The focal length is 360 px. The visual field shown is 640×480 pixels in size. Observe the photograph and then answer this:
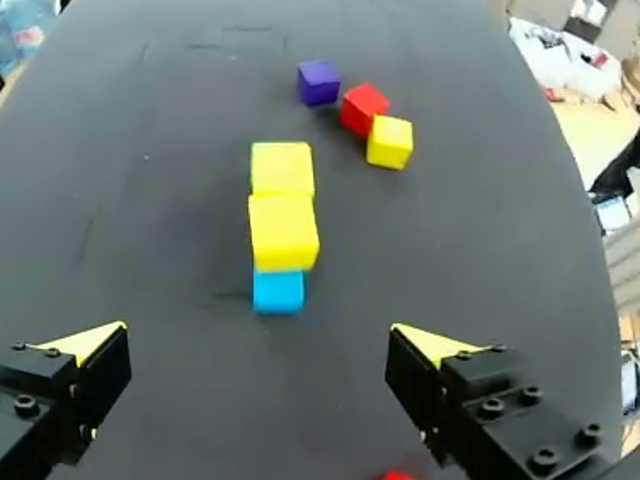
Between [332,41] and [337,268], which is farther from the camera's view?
[332,41]

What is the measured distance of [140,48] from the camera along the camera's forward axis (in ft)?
1.083

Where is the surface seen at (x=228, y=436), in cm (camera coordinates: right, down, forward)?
(-5.3, 13.0, 20.5)

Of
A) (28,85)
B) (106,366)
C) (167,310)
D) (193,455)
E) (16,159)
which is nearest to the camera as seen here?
(106,366)

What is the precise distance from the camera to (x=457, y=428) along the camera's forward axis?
7.4 centimetres

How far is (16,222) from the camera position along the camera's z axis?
0.766ft

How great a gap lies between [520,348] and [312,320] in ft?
0.566

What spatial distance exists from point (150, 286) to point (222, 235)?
0.065 m

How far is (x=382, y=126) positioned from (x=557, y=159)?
23.0 cm

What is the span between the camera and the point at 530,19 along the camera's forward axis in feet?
4.890

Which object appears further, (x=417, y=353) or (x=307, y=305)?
(x=307, y=305)

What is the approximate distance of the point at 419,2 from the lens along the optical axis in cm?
42.5

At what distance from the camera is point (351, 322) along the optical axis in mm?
245

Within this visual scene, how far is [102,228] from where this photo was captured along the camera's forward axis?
24.6 cm

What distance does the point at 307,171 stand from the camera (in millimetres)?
183

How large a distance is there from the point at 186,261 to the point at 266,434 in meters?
0.135

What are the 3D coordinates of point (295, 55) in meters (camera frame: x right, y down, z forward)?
(-0.021, -0.195, 0.345)

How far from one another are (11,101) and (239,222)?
0.333m

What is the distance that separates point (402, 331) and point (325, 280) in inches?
5.57

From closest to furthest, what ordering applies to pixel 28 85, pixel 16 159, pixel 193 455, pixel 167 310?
pixel 193 455 < pixel 167 310 < pixel 16 159 < pixel 28 85

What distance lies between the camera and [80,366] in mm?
76

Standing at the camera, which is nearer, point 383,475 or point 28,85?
point 383,475

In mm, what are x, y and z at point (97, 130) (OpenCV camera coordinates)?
(-208, -102, 281)
